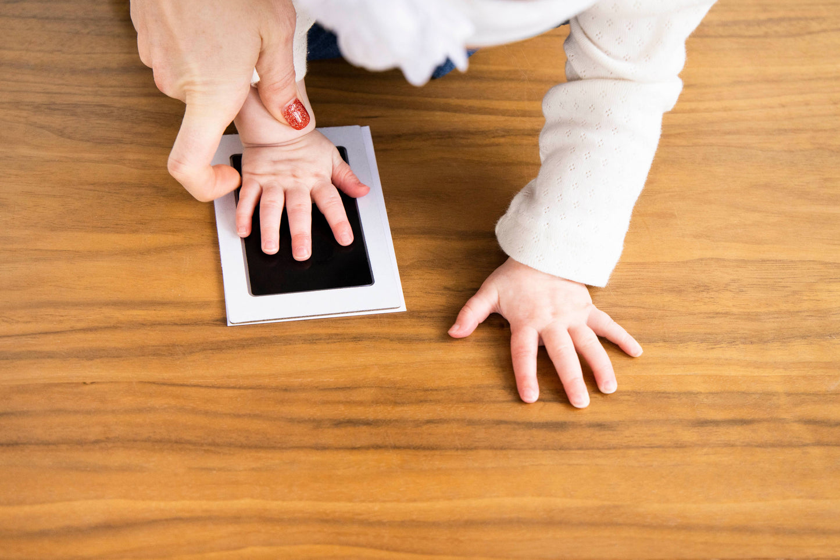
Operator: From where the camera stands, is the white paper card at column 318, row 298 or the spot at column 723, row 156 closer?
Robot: white paper card at column 318, row 298
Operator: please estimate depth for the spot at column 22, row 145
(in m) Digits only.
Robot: 0.606
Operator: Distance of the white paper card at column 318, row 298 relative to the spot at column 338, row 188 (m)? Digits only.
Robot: 0.089
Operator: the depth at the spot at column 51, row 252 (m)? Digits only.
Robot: 0.562
